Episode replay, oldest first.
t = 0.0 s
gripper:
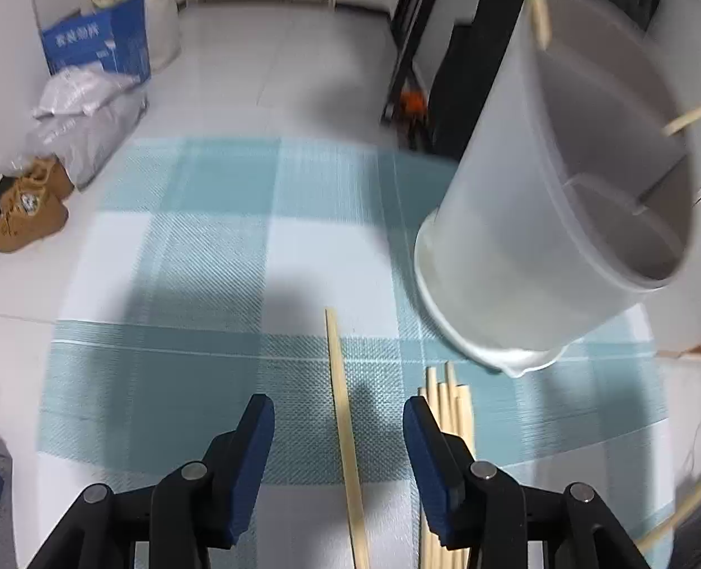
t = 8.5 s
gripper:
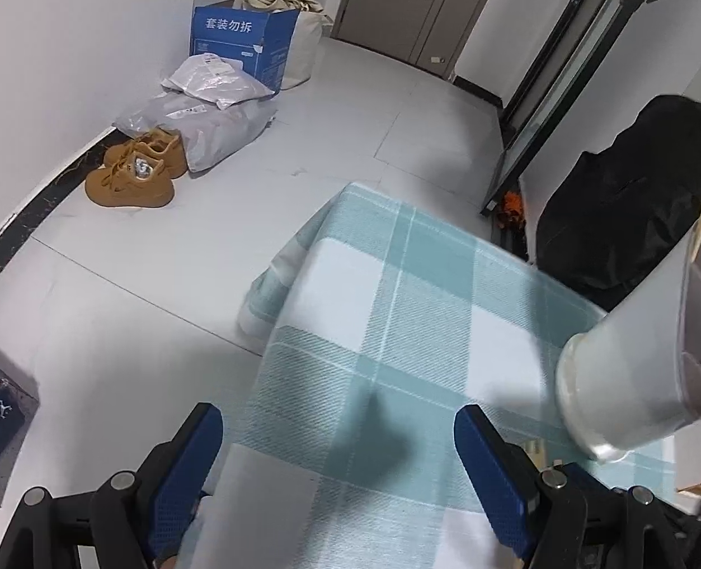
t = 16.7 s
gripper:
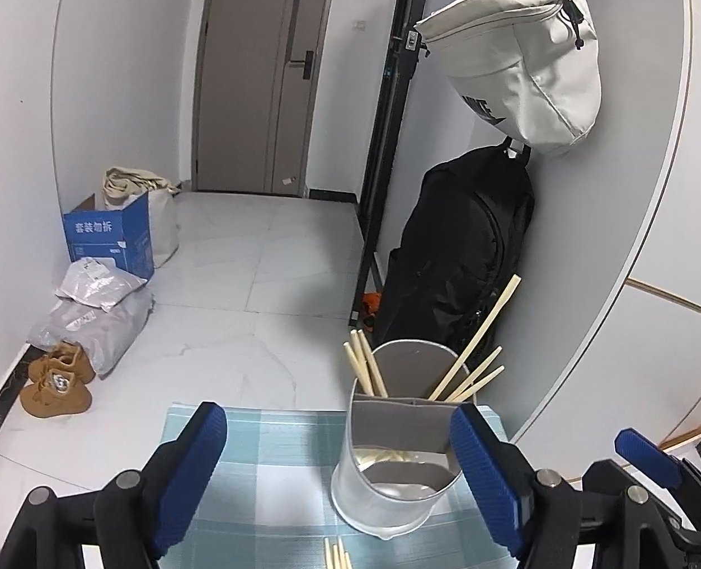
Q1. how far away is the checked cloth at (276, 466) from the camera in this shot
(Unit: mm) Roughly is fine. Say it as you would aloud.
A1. three hundred forty-two millimetres

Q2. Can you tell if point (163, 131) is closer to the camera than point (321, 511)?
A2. nope

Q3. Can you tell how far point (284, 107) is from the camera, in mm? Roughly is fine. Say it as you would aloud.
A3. two thousand one hundred fifty-five millimetres

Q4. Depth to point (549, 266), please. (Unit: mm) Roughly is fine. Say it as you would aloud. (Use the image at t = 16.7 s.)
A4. four hundred forty-eight millimetres

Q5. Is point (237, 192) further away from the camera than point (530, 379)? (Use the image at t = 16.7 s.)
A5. yep

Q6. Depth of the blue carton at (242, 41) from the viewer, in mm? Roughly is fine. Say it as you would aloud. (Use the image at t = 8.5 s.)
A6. eight hundred sixty-eight millimetres

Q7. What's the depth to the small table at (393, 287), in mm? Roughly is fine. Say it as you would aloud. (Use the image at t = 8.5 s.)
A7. two hundred thirty-three millimetres

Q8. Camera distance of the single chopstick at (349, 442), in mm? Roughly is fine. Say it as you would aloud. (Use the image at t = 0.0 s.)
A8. one hundred forty millimetres

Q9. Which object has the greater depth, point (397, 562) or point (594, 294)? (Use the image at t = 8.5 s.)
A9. point (594, 294)

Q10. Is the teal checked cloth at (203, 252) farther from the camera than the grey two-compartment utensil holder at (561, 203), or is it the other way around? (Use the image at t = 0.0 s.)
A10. the teal checked cloth

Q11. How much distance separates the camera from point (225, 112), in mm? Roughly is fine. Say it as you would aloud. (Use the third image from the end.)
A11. nine hundred ten millimetres

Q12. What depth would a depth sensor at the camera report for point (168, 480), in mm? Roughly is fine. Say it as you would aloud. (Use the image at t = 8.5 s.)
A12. sixty-four millimetres

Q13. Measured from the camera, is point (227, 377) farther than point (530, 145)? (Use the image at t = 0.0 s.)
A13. yep

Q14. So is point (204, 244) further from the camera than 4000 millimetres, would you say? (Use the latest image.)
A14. nope

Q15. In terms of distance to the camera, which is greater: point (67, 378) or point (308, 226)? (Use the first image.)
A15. point (308, 226)

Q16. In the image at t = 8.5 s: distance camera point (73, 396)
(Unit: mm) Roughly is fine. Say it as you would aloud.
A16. four hundred fifty-two millimetres

